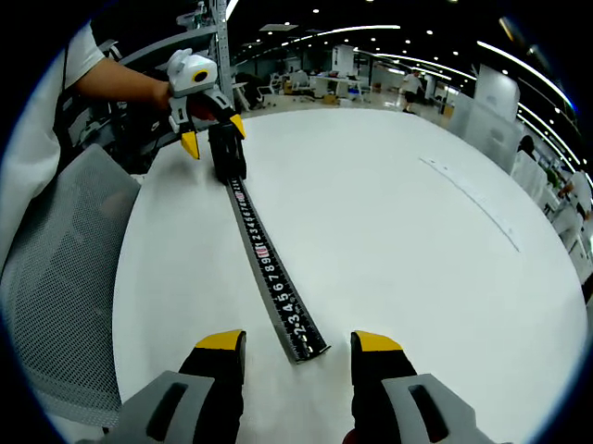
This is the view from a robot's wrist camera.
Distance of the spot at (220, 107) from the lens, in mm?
269 mm.

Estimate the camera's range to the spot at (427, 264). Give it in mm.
176 mm.

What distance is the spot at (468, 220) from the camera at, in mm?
218 mm.

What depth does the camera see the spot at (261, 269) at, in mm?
168 mm.

